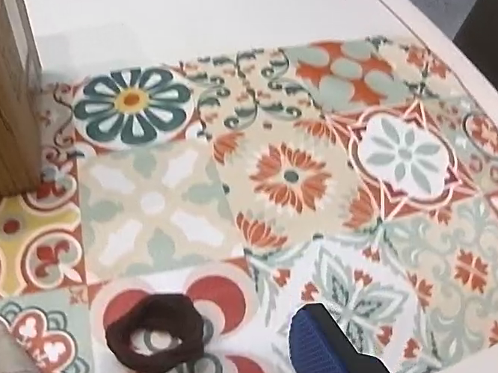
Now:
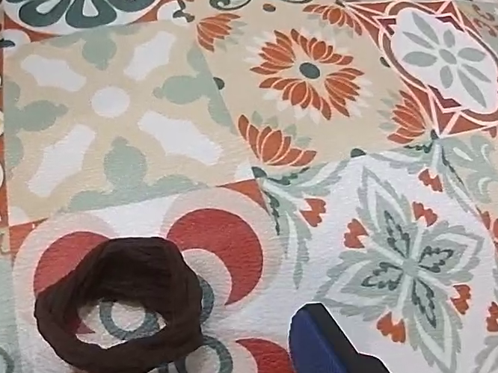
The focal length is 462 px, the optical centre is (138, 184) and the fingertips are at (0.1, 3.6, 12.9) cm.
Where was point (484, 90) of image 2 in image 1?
[432, 179]
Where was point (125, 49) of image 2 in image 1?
[163, 163]
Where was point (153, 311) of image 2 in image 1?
[176, 337]
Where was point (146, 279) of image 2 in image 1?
[172, 318]
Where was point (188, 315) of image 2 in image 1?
[196, 340]
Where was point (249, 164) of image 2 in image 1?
[241, 246]
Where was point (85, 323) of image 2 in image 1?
[134, 343]
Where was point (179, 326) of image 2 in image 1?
[190, 345]
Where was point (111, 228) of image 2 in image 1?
[152, 287]
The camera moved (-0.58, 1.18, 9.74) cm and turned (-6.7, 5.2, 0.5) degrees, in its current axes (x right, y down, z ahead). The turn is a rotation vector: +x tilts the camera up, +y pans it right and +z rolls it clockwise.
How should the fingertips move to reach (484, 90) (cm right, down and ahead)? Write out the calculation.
Match in image 1: (432, 179)
Lens distortion: too large to triangulate
Depth by eye ≈ 18.9 cm
Right of the camera ≈ 18.3 cm
Down from the camera ≈ -4.9 cm
Offset = (right, down, depth) - fingertips = (18.3, -4.9, 18.9) - (0.1, 3.6, 12.9) = (18.2, -8.5, 6.0) cm
Would closing now pinch that exact spot? no
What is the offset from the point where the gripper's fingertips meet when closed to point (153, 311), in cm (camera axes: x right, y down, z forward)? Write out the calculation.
Match in image 1: (176, 337)
Lens distortion: too large to triangulate
Depth by eye ≈ 14.1 cm
Right of the camera = (x - centre x) · depth / focal length = (153 - 138) · 14.1 / 462 = 0.5 cm
Down from the camera = (y - centre y) · depth / focal length = (311 - 184) · 14.1 / 462 = 3.9 cm
Offset = (right, down, depth) - fingertips = (0.5, 3.9, 14.1) - (0.1, 3.6, 12.9) = (0.4, 0.3, 1.2) cm
Would closing now pinch that exact spot? maybe
